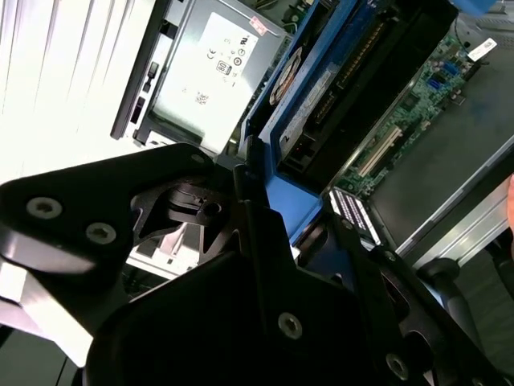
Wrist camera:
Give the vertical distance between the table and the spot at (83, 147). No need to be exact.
0 centimeters
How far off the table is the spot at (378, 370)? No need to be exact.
41 centimeters
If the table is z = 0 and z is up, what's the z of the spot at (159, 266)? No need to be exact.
0 centimeters
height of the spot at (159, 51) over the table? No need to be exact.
17 centimeters
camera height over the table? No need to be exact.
45 centimeters
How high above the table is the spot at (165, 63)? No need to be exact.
16 centimeters
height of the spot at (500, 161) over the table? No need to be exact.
17 centimeters
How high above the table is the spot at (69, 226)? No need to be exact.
40 centimeters
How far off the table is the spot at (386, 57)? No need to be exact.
33 centimeters
